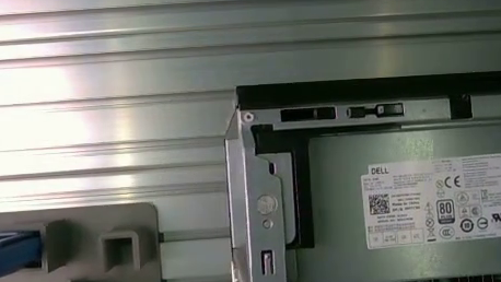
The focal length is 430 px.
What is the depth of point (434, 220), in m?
0.218
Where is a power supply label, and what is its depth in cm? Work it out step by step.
Location: (445, 199)
Opposite edges: (434, 160), (441, 241)
Size in pixels = √((441 - 434)² + (241 - 160)²) = 81 px
Actual size ≈ 4.2 cm
Distance = focal length × actual size / size in pixels = 430 × 4.2 / 81 = 22.3 cm
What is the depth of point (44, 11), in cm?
37.8
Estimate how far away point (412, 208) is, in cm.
21.8
